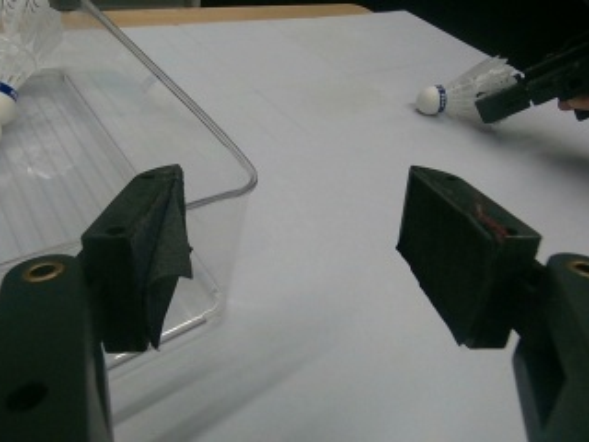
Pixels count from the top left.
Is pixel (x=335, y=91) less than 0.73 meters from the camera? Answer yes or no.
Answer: yes
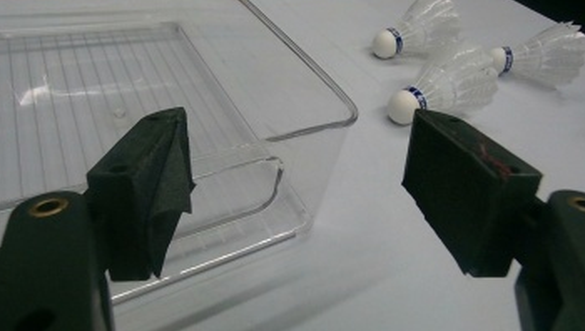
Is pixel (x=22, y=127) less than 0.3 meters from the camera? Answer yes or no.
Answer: yes
